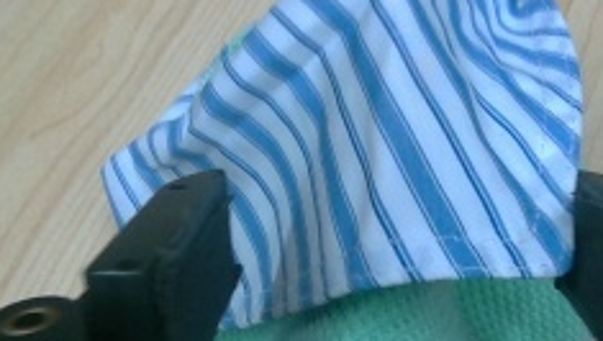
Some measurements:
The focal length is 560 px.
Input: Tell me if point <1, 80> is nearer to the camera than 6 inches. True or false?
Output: False
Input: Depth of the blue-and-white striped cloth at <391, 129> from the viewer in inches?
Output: Estimated at 3.6 inches.
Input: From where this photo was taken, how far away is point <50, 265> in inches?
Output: The camera is 7.0 inches from point <50, 265>.
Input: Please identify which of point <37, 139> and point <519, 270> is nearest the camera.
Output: The closer one is point <519, 270>.
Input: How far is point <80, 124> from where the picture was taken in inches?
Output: The camera is 7.7 inches from point <80, 124>.
